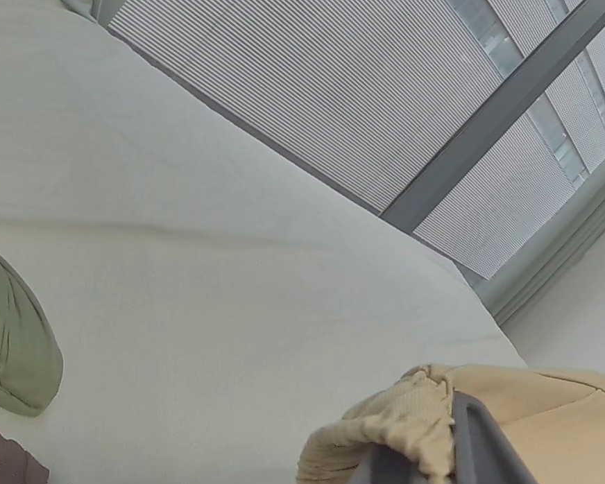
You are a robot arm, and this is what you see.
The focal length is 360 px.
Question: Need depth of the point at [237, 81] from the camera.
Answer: Roughly 114.3 cm.

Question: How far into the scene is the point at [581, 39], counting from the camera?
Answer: Roughly 104.0 cm.

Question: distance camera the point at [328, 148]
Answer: Around 135.6 cm.

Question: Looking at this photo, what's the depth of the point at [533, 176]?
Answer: Around 149.1 cm.

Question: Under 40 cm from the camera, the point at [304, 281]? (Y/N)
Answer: N

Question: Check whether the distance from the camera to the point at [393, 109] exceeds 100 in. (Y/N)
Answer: N

